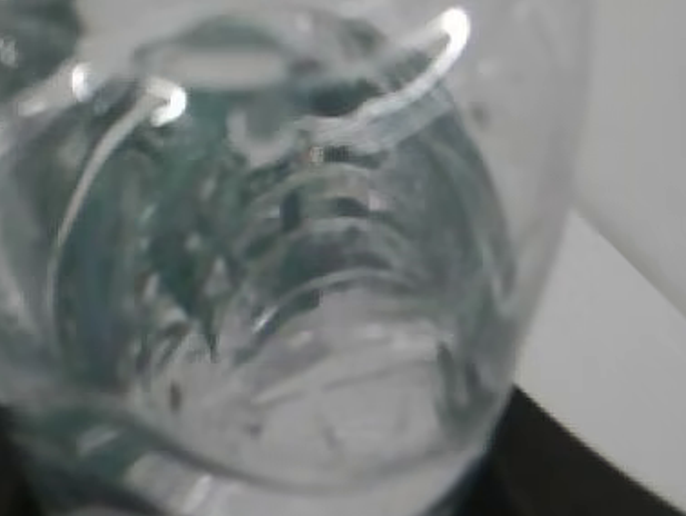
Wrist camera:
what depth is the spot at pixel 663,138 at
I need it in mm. about 495 mm
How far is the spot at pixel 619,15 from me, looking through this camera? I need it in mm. about 464 mm
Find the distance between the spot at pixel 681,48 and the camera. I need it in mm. about 463 mm
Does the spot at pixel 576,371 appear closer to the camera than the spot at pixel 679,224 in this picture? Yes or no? yes
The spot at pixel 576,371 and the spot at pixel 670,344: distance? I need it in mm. about 102 mm
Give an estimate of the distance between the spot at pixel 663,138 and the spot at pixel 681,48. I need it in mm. about 53 mm
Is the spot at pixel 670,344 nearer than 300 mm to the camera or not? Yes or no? no
